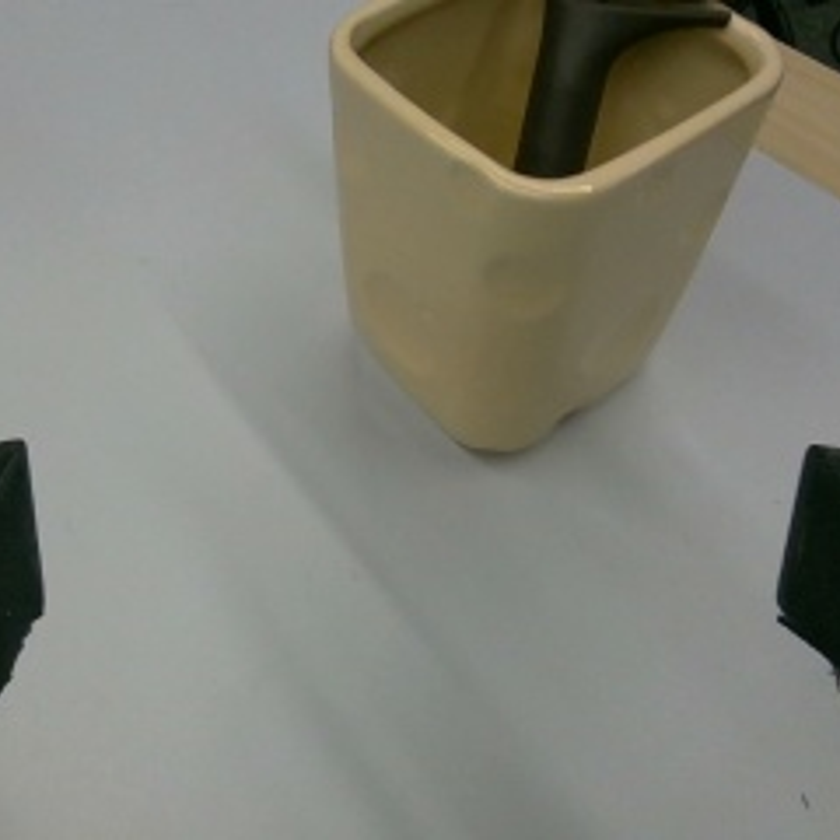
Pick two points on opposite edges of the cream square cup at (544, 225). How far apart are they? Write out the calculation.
True span ≈ 9.4 cm
Edges: (341, 225), (712, 225)
Span in pixels = 712 − 341 = 371 px
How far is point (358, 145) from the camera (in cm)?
18.1
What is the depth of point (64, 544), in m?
0.232
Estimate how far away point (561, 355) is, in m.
0.193
